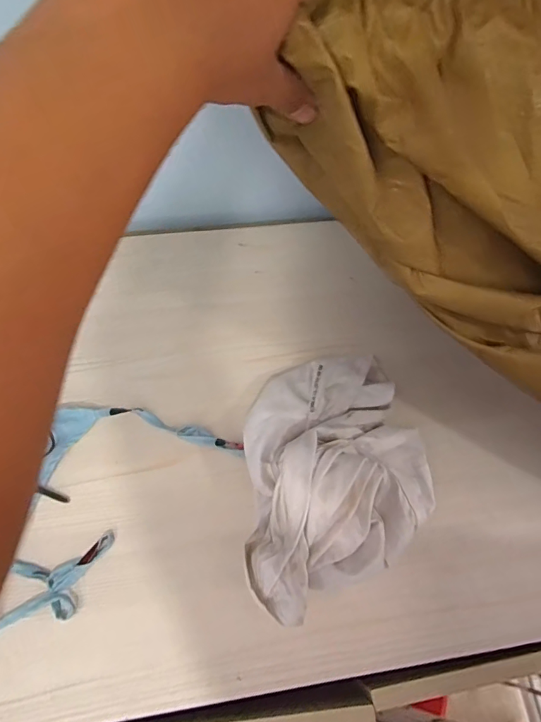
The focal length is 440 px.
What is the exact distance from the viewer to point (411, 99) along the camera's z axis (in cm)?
23.6

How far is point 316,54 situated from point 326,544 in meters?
0.38

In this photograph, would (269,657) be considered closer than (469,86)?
No

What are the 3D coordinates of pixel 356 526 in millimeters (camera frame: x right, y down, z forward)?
(81, 157, 417)

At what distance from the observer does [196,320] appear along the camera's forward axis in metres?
0.60

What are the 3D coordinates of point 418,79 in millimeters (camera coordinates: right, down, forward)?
(77, -148, 231)

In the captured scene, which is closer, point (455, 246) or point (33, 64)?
point (33, 64)

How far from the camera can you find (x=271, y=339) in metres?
0.58

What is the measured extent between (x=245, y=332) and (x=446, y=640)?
41.4 centimetres

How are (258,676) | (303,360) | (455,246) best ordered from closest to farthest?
1. (455,246)
2. (258,676)
3. (303,360)

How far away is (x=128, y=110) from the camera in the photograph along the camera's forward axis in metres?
0.14

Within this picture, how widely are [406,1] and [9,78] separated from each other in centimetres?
20.2

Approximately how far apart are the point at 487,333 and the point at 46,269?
31.6 cm

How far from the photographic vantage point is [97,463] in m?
0.49

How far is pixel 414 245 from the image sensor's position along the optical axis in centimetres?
28.2

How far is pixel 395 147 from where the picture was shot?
251mm

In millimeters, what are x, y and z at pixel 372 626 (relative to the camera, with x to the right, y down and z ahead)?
(105, 272, 451)

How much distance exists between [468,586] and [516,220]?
39.9cm

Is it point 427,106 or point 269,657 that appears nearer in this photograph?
point 427,106

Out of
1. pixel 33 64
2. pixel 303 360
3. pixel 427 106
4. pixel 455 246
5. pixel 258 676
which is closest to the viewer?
pixel 33 64

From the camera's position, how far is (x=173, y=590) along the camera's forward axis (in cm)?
45.6

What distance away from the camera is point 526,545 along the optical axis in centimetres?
49.4

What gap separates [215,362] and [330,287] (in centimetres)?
18.0
